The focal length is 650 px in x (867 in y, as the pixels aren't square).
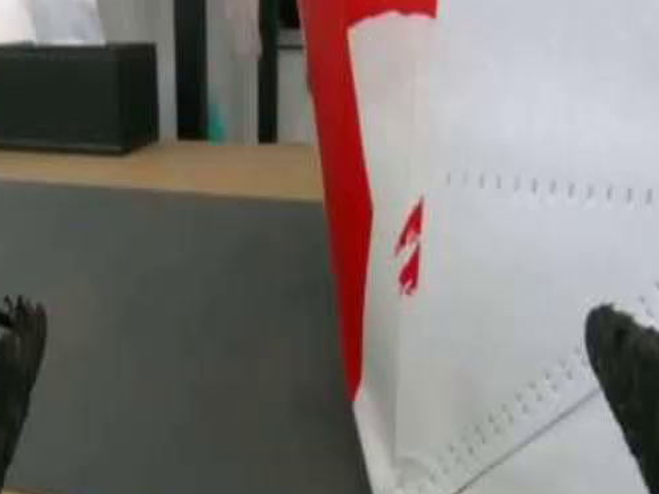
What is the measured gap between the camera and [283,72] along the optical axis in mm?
1971

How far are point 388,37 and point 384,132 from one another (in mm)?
23

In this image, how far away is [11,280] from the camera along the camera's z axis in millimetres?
443

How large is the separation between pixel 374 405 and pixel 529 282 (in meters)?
0.068

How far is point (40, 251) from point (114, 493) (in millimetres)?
272

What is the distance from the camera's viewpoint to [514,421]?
0.233 metres

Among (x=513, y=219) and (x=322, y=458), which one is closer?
(x=513, y=219)

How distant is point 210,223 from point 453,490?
1.209 ft

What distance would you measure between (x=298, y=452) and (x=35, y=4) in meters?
0.687

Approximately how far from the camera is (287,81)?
1978mm

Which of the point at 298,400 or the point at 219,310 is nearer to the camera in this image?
the point at 298,400

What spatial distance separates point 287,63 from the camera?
6.448 feet

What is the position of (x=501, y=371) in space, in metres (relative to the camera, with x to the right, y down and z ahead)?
(0.060, 0.033, 0.231)

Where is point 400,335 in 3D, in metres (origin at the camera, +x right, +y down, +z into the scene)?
(0.025, 0.024, 0.238)

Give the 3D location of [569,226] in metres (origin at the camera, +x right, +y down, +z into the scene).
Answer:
(0.076, -0.004, 0.217)

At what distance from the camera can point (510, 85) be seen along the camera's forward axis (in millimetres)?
213

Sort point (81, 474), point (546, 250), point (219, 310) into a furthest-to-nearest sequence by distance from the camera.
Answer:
point (219, 310) > point (81, 474) > point (546, 250)

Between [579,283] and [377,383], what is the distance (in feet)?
0.247

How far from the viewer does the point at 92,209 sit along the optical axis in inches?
23.29

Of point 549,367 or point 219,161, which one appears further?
point 219,161

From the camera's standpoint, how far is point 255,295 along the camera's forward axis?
444 mm

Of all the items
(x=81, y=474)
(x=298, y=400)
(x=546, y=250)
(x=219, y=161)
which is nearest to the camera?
(x=546, y=250)

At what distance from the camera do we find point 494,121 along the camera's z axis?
0.216 m
